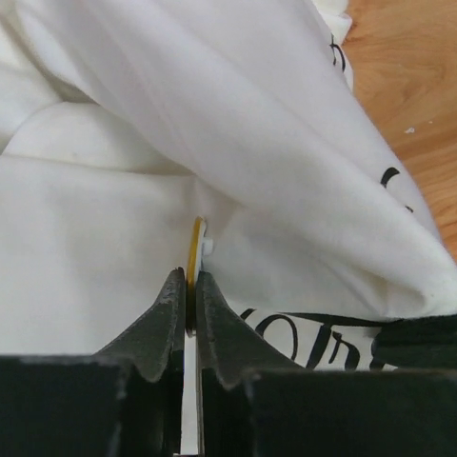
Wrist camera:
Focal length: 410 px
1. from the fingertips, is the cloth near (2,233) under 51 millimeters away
No
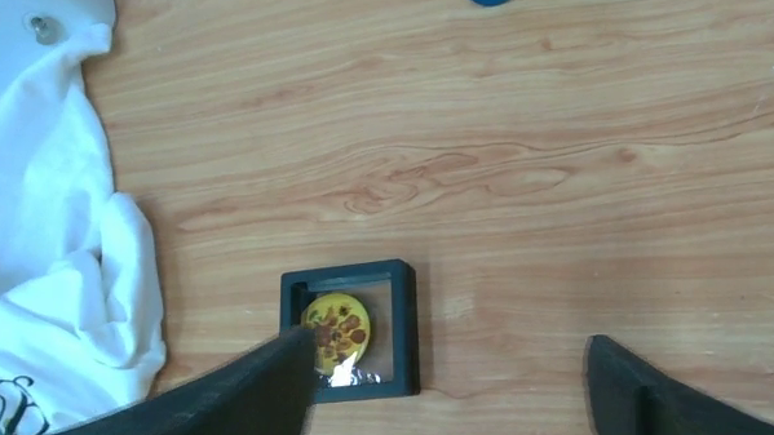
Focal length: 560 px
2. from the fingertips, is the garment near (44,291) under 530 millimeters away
Yes
